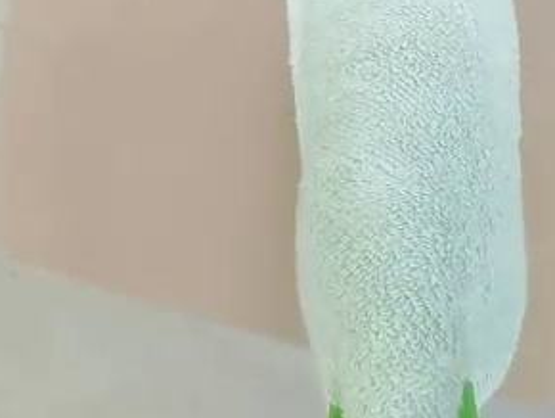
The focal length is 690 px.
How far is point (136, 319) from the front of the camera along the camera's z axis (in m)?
1.696

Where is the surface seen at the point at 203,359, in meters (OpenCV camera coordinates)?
(-0.189, 0.371, 1.701)

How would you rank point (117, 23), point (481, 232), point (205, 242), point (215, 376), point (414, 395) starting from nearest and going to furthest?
1. point (414, 395)
2. point (481, 232)
3. point (117, 23)
4. point (205, 242)
5. point (215, 376)

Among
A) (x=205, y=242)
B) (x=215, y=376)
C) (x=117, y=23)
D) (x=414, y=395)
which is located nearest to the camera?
(x=414, y=395)

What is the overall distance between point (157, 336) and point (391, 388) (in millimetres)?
1639

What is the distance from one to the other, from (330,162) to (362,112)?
13 millimetres

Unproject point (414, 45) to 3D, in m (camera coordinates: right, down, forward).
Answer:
(0.029, -0.036, 0.147)

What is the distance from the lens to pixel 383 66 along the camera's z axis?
0.146m

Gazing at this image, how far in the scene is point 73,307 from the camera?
171.9 cm

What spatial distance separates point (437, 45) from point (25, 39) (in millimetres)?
508

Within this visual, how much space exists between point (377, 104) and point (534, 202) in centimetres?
44.7

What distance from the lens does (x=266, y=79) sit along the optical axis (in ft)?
1.802

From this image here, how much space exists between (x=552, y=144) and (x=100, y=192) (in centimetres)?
39.0

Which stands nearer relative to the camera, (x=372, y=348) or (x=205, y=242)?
(x=372, y=348)

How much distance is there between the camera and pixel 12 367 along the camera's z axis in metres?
1.835

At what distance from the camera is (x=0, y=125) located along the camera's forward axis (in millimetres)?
603

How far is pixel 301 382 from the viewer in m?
1.677

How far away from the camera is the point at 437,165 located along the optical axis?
139mm

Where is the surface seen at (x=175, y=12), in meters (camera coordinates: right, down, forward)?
(-0.085, -0.157, 0.541)

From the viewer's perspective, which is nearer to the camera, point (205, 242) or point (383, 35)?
point (383, 35)

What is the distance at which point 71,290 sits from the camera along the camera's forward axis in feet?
5.583

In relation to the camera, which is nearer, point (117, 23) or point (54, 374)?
point (117, 23)

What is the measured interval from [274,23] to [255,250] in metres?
0.194
